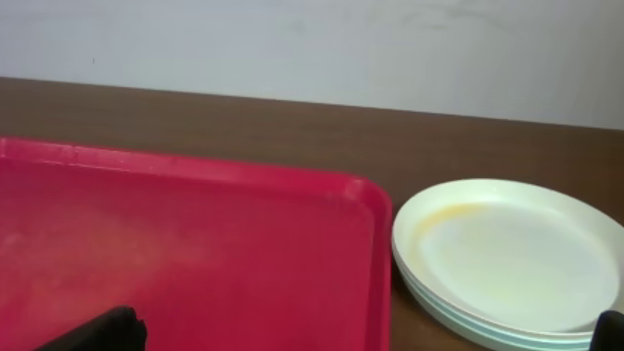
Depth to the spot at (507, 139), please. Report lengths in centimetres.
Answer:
The spot at (507, 139) sits about 55.3 centimetres away.
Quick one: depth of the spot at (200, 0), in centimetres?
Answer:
Looks like 57.3 centimetres.
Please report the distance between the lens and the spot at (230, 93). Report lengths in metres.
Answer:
Estimated at 0.633 metres.
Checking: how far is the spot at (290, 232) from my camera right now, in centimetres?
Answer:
38.9 centimetres, roughly.
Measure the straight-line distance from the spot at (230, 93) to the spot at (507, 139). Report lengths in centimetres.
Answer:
roughly 36.0 centimetres
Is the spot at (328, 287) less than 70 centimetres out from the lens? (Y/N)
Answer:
Y
